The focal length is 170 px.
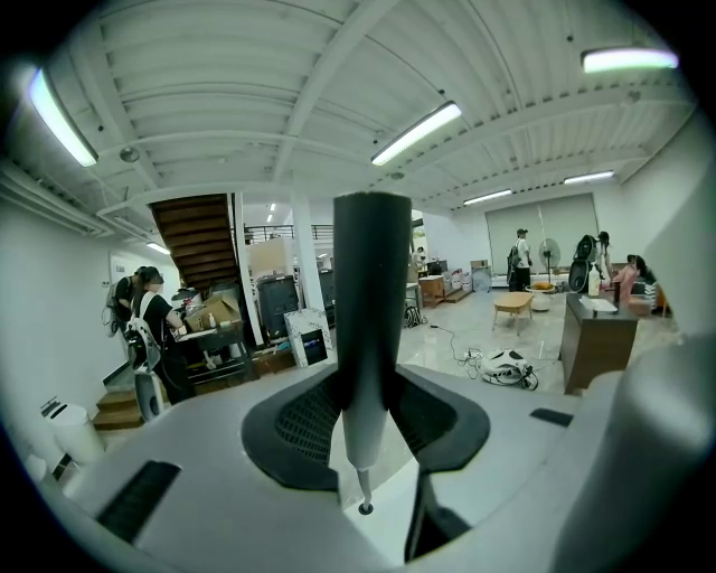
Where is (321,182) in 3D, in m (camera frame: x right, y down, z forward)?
(-0.680, -1.711, 2.582)

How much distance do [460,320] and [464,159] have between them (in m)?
2.954

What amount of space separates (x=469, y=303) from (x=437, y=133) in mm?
3762

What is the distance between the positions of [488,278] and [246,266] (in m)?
6.151

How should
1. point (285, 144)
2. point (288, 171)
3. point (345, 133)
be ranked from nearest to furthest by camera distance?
point (285, 144) → point (345, 133) → point (288, 171)

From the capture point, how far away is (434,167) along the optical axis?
2541 mm

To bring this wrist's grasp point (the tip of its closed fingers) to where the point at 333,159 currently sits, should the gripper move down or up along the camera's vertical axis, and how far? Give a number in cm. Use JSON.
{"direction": "up", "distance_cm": 186.5}

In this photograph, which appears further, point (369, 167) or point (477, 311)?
point (477, 311)

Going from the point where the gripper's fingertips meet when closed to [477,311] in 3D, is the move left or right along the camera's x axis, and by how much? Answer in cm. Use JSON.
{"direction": "right", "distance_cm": 251.7}

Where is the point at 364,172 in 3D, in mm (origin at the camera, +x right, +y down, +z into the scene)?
(42, -1914, 2612)

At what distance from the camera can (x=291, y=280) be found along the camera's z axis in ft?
8.265

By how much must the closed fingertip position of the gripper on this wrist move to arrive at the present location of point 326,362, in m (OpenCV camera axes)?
(-0.478, 0.986, 1.978)

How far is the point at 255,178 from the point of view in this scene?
6.216 ft

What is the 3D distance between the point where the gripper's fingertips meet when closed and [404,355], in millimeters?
2380

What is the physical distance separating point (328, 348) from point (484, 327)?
2.580 meters

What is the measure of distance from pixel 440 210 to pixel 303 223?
4.512 metres

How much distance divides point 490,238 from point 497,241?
238 millimetres

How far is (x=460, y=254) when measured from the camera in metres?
5.540

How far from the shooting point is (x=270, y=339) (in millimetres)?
2284

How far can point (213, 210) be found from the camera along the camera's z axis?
6.830ft

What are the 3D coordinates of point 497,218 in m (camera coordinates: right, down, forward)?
(4.456, -2.135, 4.479)

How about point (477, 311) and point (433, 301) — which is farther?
point (433, 301)

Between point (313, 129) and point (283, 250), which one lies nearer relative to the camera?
point (313, 129)

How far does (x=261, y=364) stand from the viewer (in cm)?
197.5

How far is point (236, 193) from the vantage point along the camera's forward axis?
206.4cm

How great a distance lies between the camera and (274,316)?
2330mm

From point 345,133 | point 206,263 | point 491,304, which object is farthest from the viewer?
point 491,304
